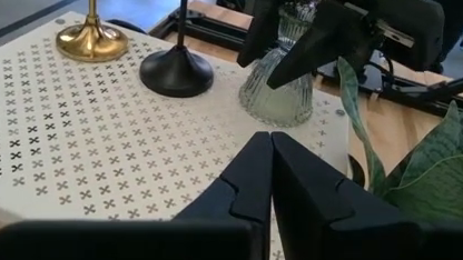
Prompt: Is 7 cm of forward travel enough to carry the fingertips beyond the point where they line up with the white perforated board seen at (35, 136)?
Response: no

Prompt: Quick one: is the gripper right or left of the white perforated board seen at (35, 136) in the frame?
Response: right

